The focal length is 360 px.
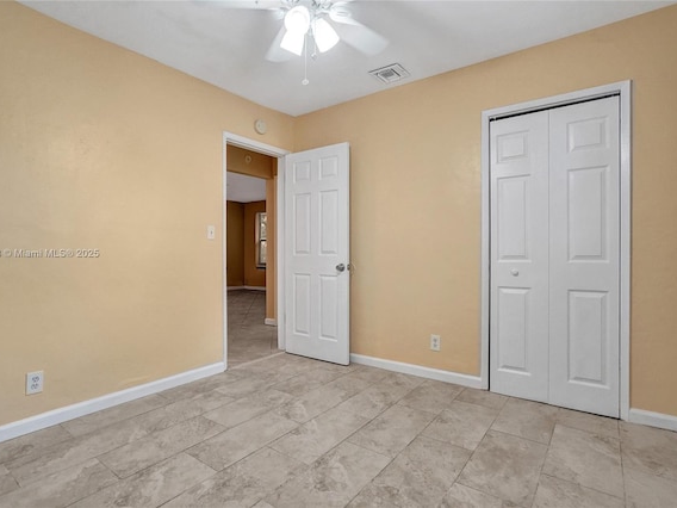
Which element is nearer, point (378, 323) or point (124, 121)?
point (124, 121)

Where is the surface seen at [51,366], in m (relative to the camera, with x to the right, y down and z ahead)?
(-1.81, 0.71, 2.24)

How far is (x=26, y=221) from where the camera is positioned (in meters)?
2.15

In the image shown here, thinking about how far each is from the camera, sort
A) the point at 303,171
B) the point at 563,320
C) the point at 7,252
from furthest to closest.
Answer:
the point at 303,171 → the point at 563,320 → the point at 7,252

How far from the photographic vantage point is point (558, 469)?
1.85 metres

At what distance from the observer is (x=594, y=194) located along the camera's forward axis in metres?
2.48

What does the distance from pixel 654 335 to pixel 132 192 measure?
363 centimetres

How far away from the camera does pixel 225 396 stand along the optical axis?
271cm

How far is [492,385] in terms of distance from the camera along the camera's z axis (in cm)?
285

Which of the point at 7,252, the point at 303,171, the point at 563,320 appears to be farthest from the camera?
the point at 303,171

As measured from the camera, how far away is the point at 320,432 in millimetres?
2181

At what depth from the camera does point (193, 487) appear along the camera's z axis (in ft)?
5.43

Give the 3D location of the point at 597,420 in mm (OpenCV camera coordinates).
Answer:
(1659, 1066, 2385)

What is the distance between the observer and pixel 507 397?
2744mm

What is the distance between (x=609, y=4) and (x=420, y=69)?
1.23 meters

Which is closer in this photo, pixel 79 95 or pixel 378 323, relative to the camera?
pixel 79 95

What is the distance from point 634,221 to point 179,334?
3356mm

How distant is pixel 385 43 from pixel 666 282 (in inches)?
91.7

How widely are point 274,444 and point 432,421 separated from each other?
1.00m

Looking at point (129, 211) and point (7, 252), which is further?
point (129, 211)

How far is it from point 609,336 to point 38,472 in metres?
3.36

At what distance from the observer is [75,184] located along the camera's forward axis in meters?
2.37

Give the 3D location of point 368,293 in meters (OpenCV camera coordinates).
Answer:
(0.29, 0.38, 3.51)
